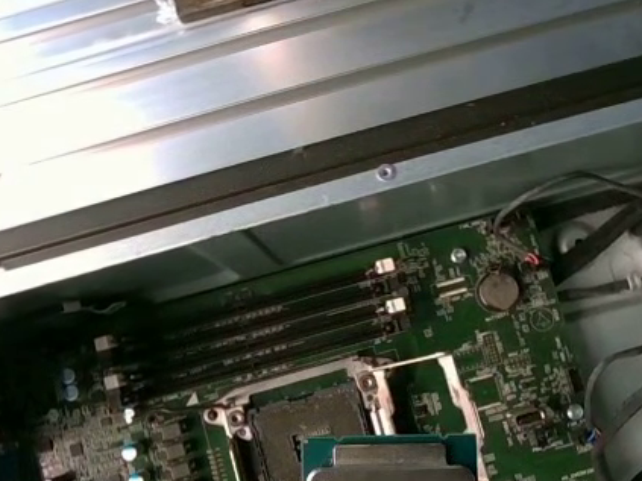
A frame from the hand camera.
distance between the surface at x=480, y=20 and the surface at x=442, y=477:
264 mm.
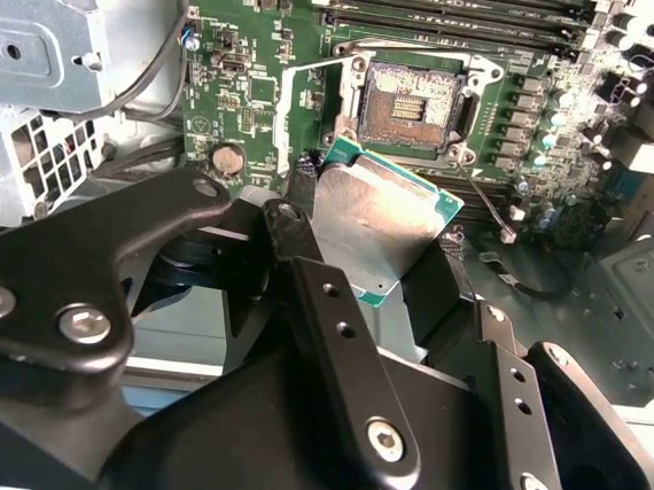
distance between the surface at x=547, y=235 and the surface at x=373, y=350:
301 mm.
